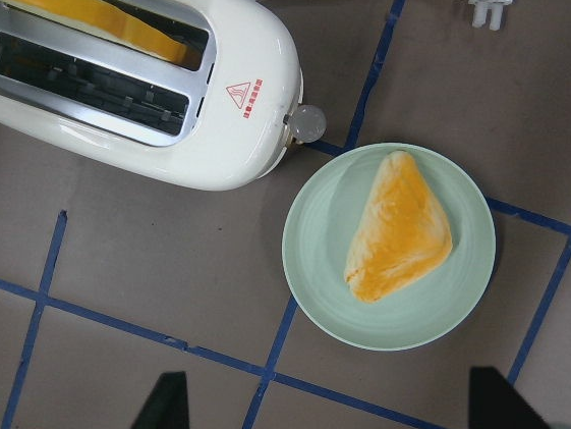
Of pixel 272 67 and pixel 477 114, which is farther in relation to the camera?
pixel 477 114

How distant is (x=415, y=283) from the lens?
45.3 centimetres

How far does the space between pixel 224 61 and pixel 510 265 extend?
33.8 cm

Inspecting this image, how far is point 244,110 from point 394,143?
0.589 ft

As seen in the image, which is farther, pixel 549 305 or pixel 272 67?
pixel 549 305

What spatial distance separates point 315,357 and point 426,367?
0.11 meters

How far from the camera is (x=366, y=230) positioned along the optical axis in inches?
16.41

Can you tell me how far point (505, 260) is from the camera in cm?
45.4

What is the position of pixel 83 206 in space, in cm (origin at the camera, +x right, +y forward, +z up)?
(-19.8, 46.5, 0.8)

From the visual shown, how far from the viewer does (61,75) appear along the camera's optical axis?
31.6 cm

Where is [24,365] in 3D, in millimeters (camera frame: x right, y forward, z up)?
(-270, 494, -156)

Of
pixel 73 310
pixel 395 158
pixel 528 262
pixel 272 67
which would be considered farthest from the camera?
pixel 73 310

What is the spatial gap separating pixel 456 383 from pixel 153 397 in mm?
424

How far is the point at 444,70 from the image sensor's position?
429 mm

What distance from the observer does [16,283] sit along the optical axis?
48.1 cm

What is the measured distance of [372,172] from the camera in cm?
44.1

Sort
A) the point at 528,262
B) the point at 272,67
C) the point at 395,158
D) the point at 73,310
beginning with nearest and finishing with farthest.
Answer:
the point at 272,67 < the point at 395,158 < the point at 528,262 < the point at 73,310

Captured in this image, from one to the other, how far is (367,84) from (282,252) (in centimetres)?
17.5

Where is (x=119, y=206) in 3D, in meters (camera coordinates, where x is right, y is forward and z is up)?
(-0.162, 0.464, 0.008)

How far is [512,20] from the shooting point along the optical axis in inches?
16.54

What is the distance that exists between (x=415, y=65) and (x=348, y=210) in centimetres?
14.7

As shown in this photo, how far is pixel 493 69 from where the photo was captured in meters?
0.43

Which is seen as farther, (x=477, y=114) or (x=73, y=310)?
(x=73, y=310)
